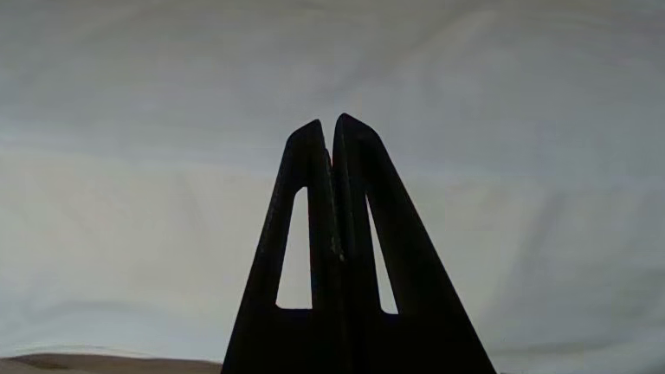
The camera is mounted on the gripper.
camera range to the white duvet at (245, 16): 17.2 in.
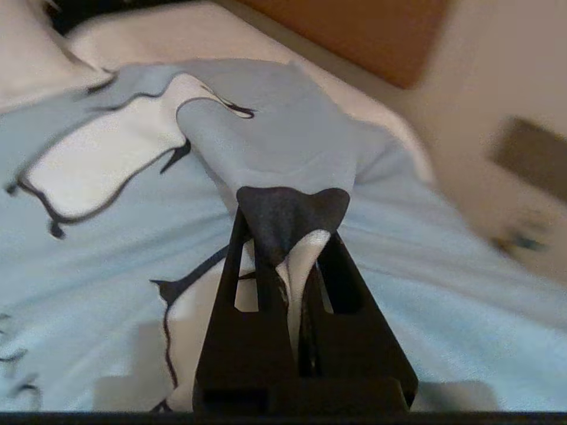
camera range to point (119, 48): 34.8 in.
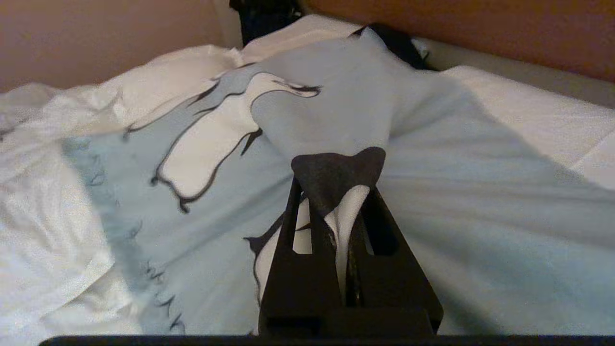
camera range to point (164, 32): 68.4 in.
